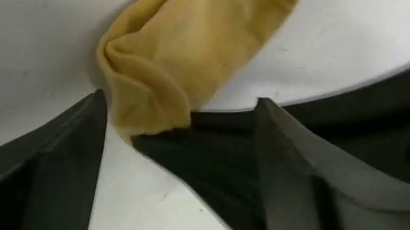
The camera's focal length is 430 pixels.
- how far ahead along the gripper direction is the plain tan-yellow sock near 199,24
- Close to 2.3 in.
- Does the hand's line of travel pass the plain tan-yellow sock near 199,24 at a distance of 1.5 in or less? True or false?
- true
